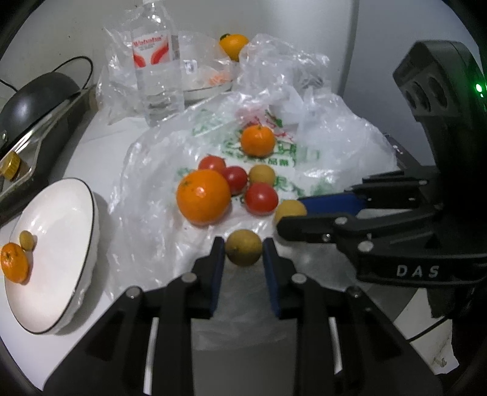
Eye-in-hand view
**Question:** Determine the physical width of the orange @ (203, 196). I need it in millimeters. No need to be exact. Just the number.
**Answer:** 42

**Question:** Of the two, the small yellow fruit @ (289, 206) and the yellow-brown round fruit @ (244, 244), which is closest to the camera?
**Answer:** yellow-brown round fruit

